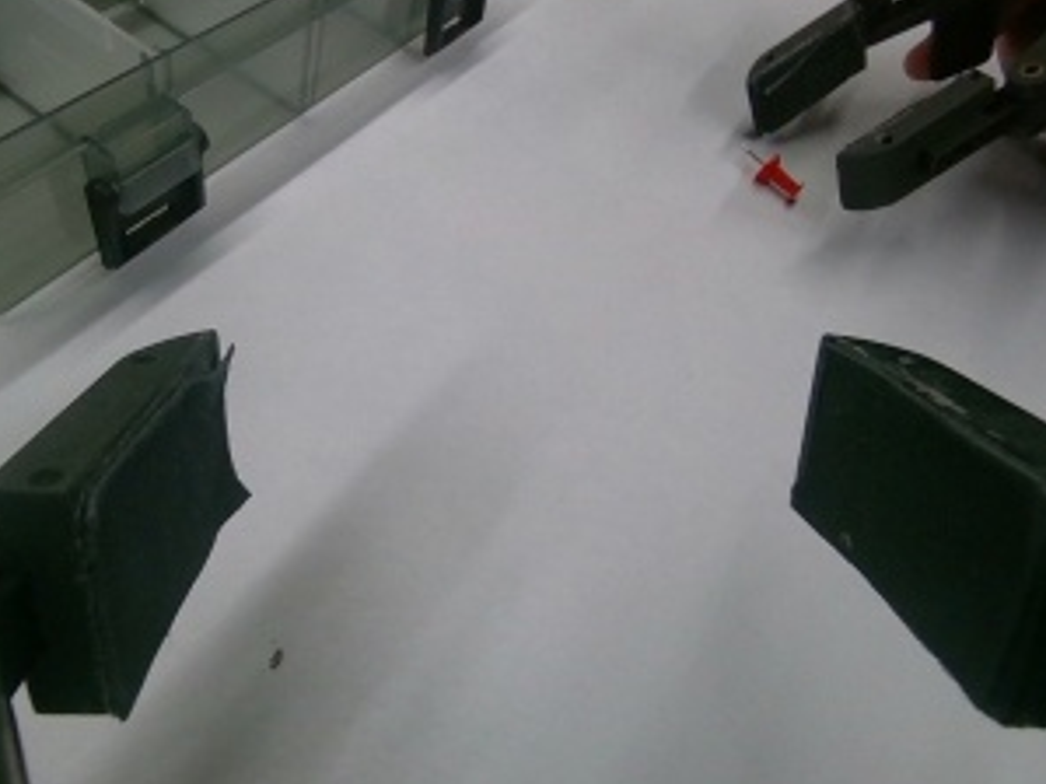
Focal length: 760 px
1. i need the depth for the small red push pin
Around 23.0 cm.
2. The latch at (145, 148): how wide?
I'd say 2.8 cm.
